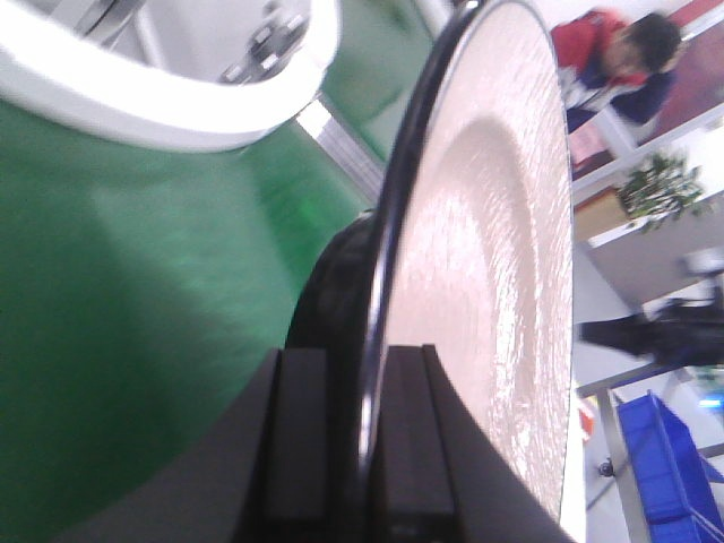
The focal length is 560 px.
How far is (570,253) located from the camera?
0.821 feet

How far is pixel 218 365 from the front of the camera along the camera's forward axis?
15.29 inches

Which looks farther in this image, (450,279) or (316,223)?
(316,223)

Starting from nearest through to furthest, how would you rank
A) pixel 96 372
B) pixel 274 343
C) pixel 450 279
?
pixel 450 279, pixel 96 372, pixel 274 343

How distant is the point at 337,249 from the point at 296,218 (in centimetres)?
39.8

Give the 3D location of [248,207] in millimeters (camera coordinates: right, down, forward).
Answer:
(-86, -34, 482)

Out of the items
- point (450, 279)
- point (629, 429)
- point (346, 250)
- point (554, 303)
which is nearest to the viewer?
point (346, 250)

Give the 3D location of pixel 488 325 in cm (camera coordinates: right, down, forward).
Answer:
(5.5, 3.1, 21.8)

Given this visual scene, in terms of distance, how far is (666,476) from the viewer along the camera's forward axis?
6.235 ft

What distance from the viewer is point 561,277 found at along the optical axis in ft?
0.81

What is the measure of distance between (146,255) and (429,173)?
0.910ft

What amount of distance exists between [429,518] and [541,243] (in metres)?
0.18

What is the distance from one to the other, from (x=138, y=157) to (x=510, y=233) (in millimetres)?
296

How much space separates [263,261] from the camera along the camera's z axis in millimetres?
467

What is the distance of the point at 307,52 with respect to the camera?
1.990ft

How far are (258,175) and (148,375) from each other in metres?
0.22

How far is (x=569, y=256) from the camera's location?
0.818 feet

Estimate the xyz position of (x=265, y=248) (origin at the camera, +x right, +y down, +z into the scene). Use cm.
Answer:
(-7.0, 0.1, 47.6)

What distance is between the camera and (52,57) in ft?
1.12

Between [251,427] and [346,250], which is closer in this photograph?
[251,427]

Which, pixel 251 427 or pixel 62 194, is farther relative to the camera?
pixel 62 194

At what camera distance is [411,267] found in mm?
160

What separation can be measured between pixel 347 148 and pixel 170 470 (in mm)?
628
